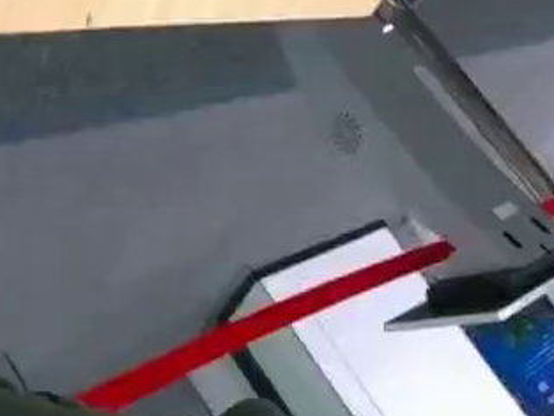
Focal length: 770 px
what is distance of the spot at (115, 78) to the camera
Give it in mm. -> Roughly 1965 mm.
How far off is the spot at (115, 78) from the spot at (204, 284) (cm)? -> Just about 173.4 cm.
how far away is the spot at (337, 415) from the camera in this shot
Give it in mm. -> Around 3402 mm.
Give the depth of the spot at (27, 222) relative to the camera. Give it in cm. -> The camera is 231.3 cm from the spot at (27, 222).
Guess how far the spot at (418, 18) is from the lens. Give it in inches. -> That's 97.5 in.
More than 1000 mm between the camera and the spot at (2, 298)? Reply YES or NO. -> YES
